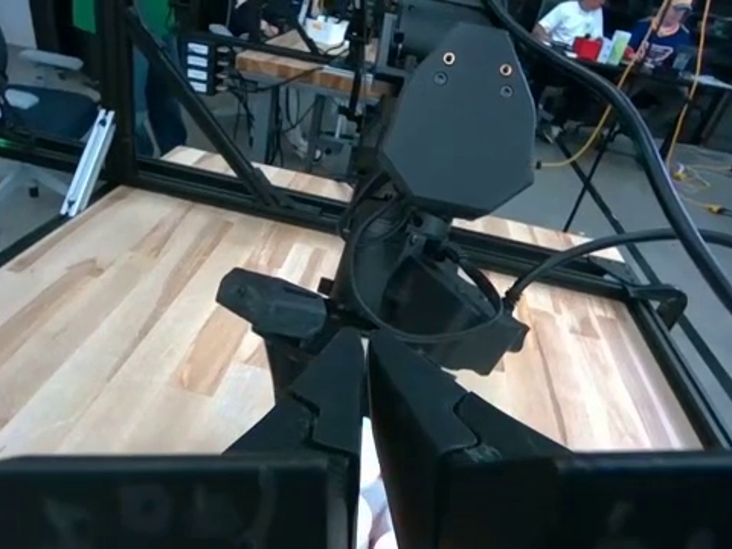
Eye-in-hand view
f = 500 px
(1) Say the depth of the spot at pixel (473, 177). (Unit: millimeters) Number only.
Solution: 200
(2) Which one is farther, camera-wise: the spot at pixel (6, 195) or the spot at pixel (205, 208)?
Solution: spot at pixel (6, 195)
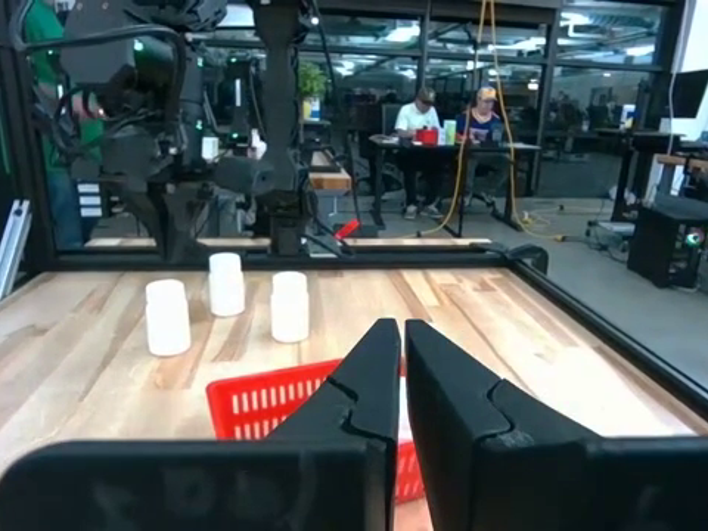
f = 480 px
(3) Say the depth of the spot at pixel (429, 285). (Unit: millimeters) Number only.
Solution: 700
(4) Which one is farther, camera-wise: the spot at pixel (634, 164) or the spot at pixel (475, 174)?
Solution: spot at pixel (475, 174)
